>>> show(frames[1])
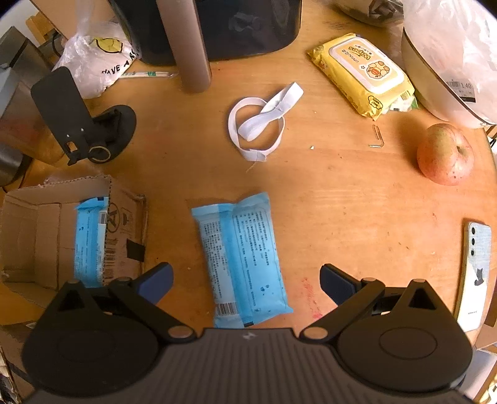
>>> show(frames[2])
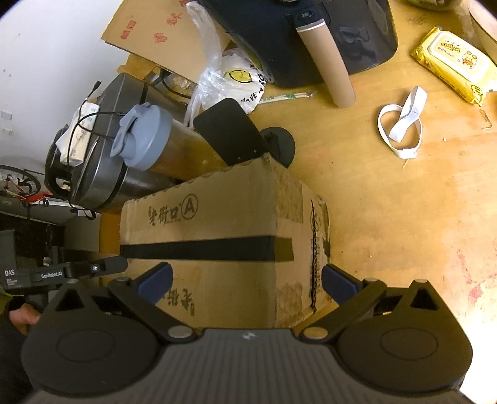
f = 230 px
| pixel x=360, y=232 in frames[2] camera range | 260 mm |
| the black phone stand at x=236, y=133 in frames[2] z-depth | 271 mm |
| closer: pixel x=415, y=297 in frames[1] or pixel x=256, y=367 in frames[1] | Pixel x=256, y=367 in frames[1] |
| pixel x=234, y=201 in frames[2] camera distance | 170 mm |
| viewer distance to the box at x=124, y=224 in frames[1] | 191 mm |
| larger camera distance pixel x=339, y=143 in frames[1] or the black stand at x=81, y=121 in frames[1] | Pixel x=339, y=143 in frames[1] |
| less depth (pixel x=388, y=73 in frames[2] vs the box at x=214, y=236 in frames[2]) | The box at x=214, y=236 in frames[2] |
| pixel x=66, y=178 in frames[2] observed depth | 534 mm |
